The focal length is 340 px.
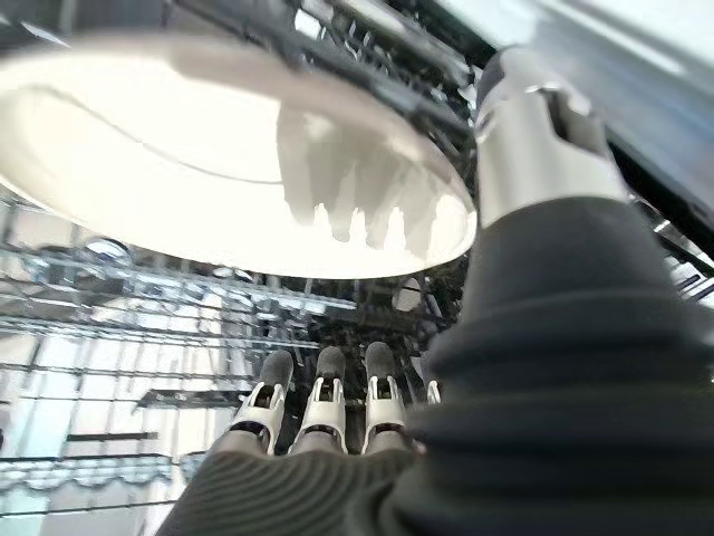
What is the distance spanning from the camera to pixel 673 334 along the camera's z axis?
4.4 centimetres

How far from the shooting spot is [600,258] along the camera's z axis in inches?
2.14

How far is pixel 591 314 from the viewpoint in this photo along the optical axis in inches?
1.85

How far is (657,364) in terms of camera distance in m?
0.045

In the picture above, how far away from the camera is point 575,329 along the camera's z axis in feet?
0.154

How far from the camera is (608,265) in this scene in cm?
5.4
